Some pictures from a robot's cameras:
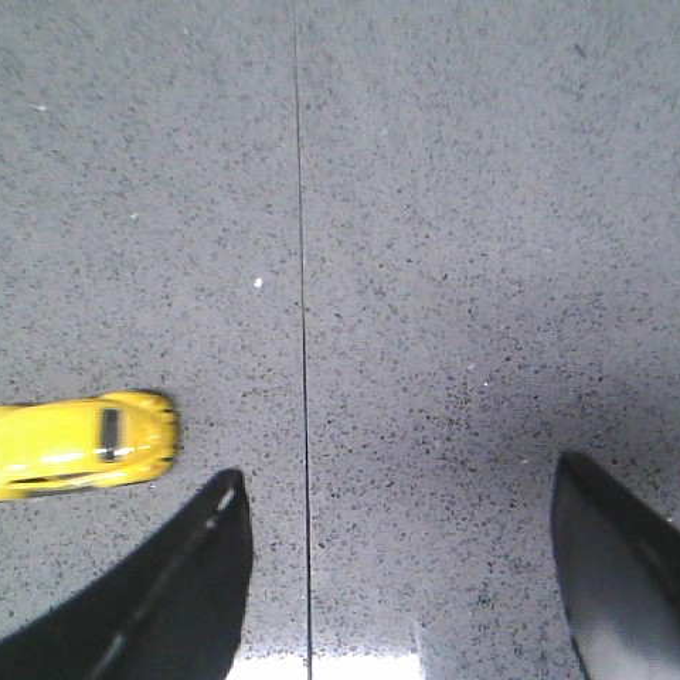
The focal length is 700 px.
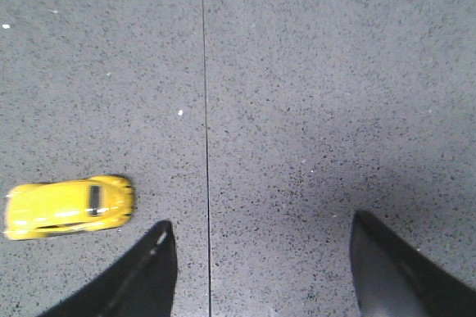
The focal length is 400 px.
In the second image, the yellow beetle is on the left.
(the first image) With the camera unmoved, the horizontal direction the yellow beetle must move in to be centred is right.
